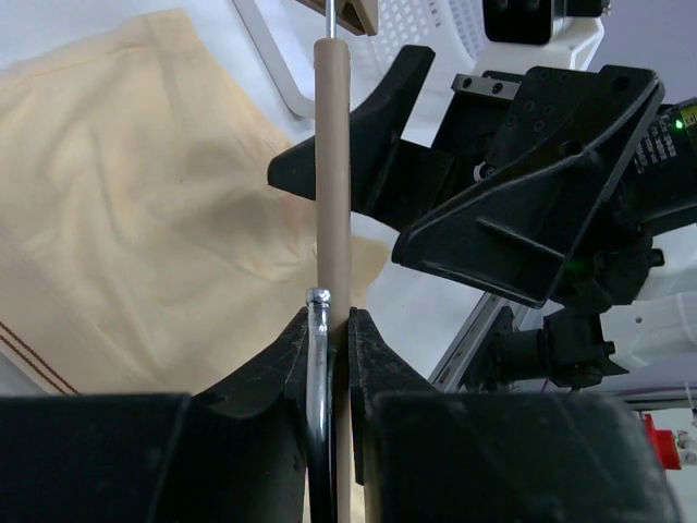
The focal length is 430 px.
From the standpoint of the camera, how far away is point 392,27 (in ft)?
1.513

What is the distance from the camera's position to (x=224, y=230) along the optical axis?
0.269 metres

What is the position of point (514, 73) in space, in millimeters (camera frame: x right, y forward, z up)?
(89, 230, 105)

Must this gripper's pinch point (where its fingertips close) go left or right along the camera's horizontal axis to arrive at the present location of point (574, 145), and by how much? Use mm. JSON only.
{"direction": "right", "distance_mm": 94}

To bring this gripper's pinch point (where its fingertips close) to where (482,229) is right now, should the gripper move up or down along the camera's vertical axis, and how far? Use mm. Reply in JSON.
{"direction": "up", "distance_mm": 31}

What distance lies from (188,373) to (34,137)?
13.8 cm

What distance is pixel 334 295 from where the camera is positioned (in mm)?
131

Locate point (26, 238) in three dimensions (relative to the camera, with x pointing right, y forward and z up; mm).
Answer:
(-145, 188, 13)

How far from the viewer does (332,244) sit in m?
0.131

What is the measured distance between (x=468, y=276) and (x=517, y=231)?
3.1 centimetres

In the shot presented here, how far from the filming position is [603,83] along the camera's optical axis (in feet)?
0.567

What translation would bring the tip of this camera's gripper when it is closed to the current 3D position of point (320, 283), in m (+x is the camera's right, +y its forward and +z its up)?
(-0.004, -0.017, 0.011)

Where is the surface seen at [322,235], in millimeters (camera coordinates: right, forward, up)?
(-9, 131, 10)

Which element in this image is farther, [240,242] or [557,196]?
[240,242]

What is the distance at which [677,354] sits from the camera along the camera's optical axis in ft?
1.377

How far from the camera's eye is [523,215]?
17.5cm

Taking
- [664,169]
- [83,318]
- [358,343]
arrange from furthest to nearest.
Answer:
[664,169], [83,318], [358,343]

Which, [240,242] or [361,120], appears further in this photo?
[240,242]

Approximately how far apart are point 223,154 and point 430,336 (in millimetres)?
280

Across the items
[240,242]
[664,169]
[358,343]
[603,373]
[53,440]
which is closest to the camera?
[53,440]

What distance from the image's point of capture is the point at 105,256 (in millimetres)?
211

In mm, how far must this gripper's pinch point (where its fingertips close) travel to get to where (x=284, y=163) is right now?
91

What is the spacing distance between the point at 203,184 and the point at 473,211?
0.177 metres

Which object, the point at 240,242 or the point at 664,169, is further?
the point at 240,242

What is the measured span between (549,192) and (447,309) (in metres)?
0.325

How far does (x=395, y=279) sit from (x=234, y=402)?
35.7cm

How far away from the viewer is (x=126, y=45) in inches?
9.72
